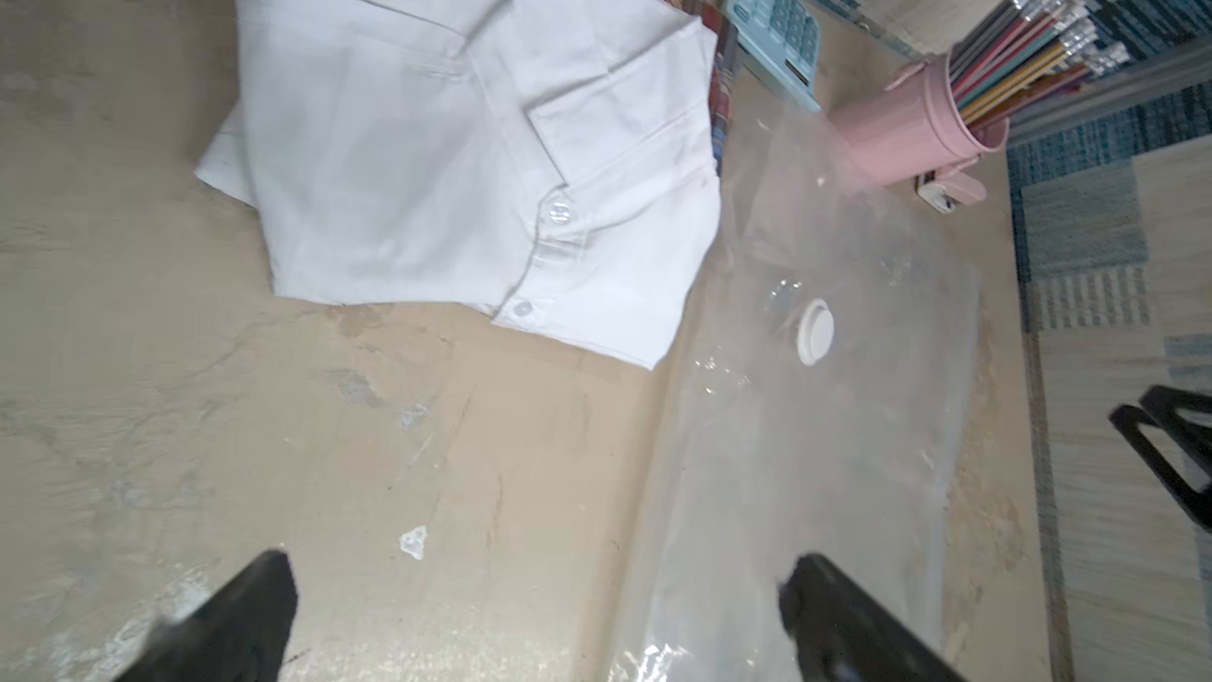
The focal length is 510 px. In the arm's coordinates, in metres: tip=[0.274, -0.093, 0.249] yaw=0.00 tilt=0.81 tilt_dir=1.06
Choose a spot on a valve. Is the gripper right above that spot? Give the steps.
Valve: at (814, 329)
Where the gripper would land: (378, 466)
Error right in the image ≈ 0.380 m
Error up in the image ≈ 0.098 m
Image right, in the arm's axes = (cos(yaw), sin(yaw)) = (cos(0.00), sin(0.00)) = (1.000, 0.000)
Image up, in the arm's axes = (-sin(yaw), cos(yaw)) = (0.000, 1.000)
Move = error right · image right + error up · image up = 0.380 · (1.000, 0.000) + 0.098 · (0.000, 1.000) = (0.380, 0.098) m
New position = tip + move = (0.274, -0.093) + (0.380, 0.098) = (0.654, 0.005) m
Distance to move = √(0.380² + 0.098²) = 0.392 m
Lined up (within 0.02 m)? 0.392 ≥ 0.02, so no
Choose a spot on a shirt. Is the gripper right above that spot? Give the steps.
Shirt: at (459, 167)
Where the gripper would land: (378, 466)
Error right in the image ≈ 0.026 m
Error up in the image ≈ 0.156 m
Image right, in the arm's axes = (cos(yaw), sin(yaw)) = (cos(0.00), sin(0.00)) = (1.000, 0.000)
Image up, in the arm's axes = (-sin(yaw), cos(yaw)) = (0.000, 1.000)
Move = error right · image right + error up · image up = 0.026 · (1.000, 0.000) + 0.156 · (0.000, 1.000) = (0.026, 0.156) m
New position = tip + move = (0.274, -0.093) + (0.026, 0.156) = (0.300, 0.063) m
Distance to move = √(0.026² + 0.156²) = 0.158 m
Lined up (within 0.02 m)? 0.158 ≥ 0.02, so no
